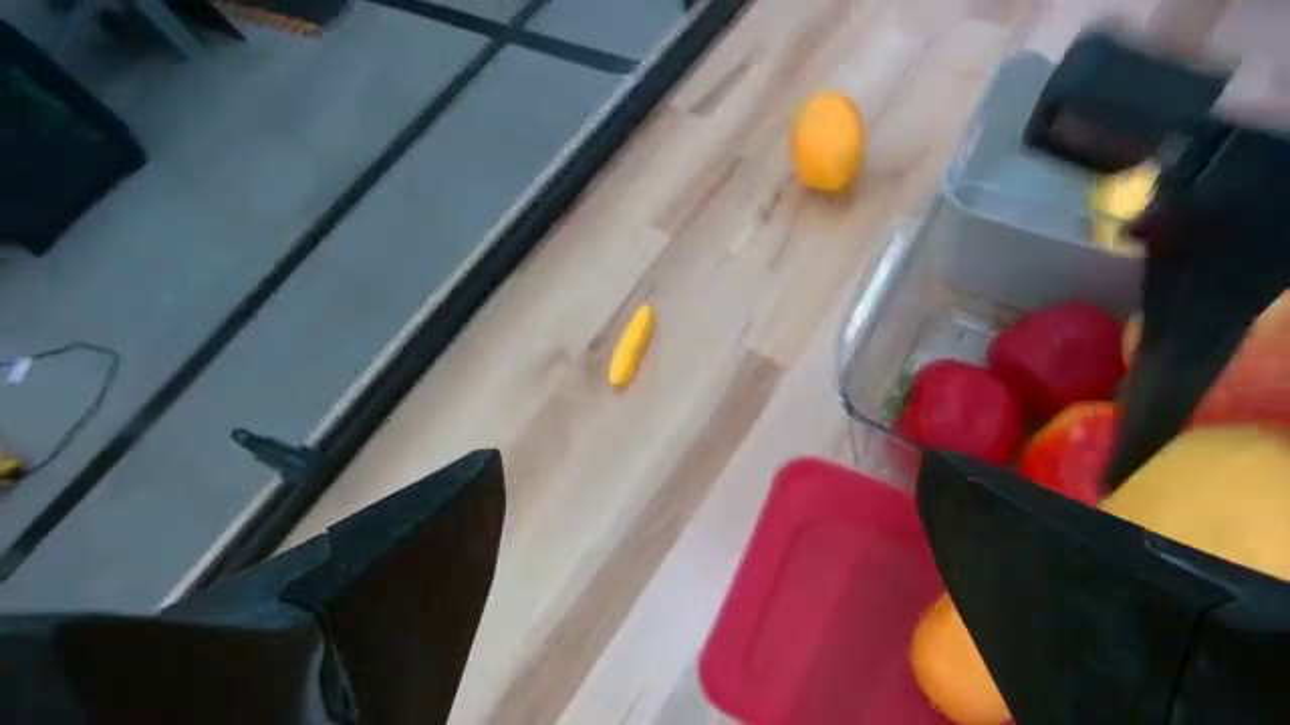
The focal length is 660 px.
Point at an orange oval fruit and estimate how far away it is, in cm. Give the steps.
Pixel: (827, 139)
Endpoints: (827, 91), (827, 192)
Size in the image = 192 - 91 = 101 px
Actual size ≈ 7.1 cm
Distance from the camera = focal length * actual size / size in the image = 660 * 7.1 / 101 = 46.4 cm
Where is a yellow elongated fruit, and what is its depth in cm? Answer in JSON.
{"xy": [633, 341], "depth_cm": 44.9}
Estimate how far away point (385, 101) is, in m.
2.10
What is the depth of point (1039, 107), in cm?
16.4
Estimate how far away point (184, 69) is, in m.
2.42
